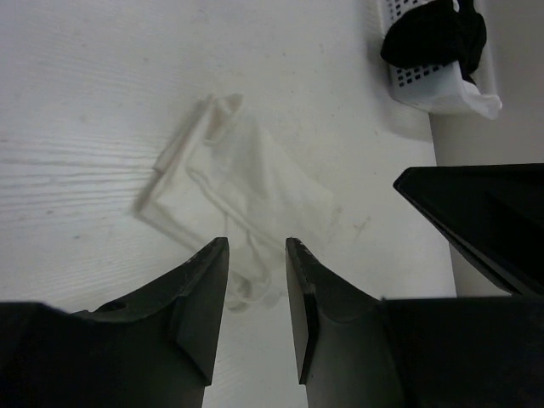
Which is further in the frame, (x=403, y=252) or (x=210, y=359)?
(x=403, y=252)

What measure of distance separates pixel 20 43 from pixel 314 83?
0.282 meters

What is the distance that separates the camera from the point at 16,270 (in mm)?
175

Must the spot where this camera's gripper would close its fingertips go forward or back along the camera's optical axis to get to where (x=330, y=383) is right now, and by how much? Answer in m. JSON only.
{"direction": "back", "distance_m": 0.084}

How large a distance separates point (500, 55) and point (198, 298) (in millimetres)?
736

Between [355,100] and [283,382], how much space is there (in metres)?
0.350

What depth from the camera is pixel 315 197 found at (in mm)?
358

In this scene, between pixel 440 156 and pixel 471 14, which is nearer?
pixel 471 14

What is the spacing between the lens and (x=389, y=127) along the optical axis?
1.663 ft

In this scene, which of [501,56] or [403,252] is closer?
[403,252]

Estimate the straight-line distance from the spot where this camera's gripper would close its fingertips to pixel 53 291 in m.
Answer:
0.124

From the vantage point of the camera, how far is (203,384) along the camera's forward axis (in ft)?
0.341

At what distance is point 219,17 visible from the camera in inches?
11.54

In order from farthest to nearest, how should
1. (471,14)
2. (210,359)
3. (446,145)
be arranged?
1. (446,145)
2. (471,14)
3. (210,359)

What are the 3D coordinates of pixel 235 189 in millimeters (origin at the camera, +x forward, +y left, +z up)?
(284, 26, 17)

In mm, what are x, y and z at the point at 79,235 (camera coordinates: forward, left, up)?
(197, 112, -16)

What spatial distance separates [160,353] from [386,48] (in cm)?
51.6

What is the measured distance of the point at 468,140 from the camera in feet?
2.082

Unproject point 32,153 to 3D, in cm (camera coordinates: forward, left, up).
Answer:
(18.6, 13.2, 3.1)

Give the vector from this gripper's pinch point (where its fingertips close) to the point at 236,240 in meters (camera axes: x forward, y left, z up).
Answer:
(0.129, 0.020, -0.010)

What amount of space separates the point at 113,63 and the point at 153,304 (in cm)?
20.6

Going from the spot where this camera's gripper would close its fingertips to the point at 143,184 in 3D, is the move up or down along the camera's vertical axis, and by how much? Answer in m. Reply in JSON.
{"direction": "up", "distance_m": 0.034}

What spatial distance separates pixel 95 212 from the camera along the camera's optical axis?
0.205 meters

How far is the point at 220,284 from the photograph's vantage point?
13.8 cm

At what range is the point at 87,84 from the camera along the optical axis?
210 millimetres

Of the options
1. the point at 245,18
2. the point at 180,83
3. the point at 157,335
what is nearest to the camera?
the point at 157,335

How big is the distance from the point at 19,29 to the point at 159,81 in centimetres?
8.4
